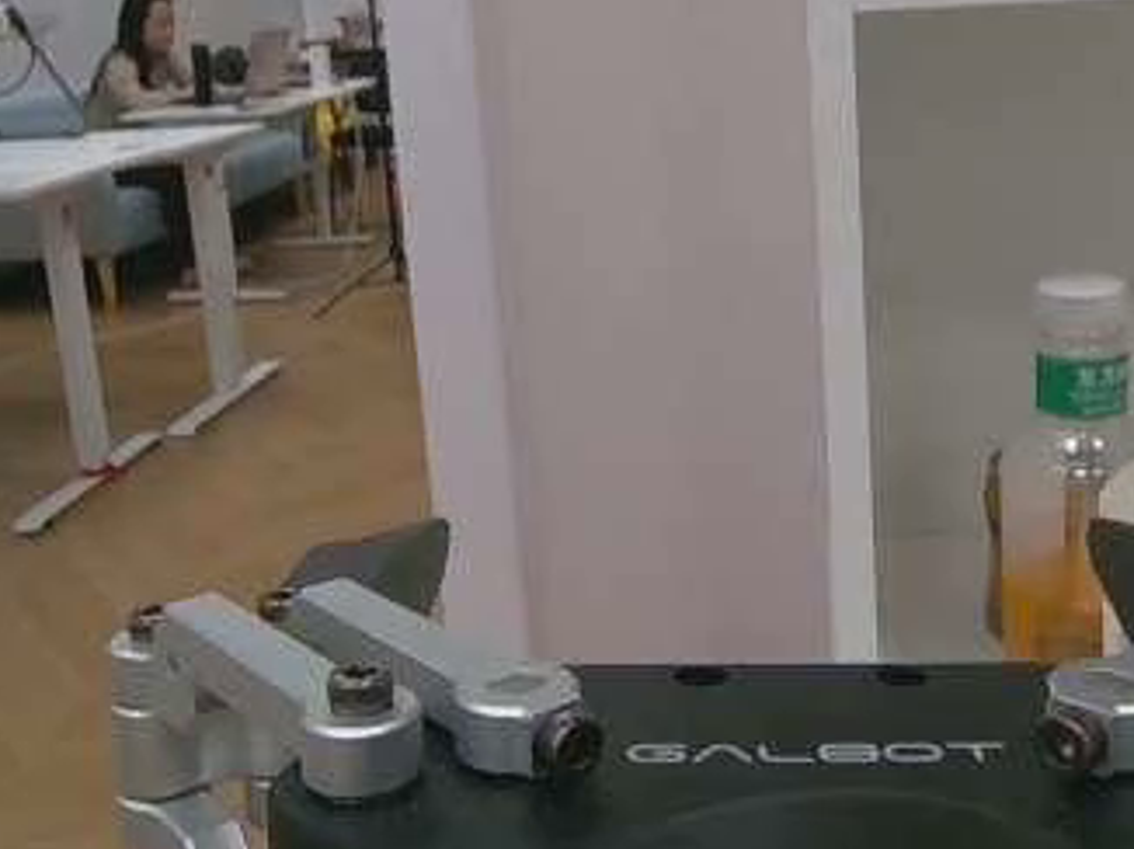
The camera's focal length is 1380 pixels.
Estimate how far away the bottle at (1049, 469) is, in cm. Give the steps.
Physical size ~ 4.8 cm
Edge pixels: (1003, 469), (1114, 469)
Size in pixels = 1114 - 1003 = 111 px
Depth = focal length * physical size / size in pixels = 1380 * 4.8 / 111 = 59.7 cm
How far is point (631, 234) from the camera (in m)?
0.82
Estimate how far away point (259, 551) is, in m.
2.71
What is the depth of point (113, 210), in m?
4.79
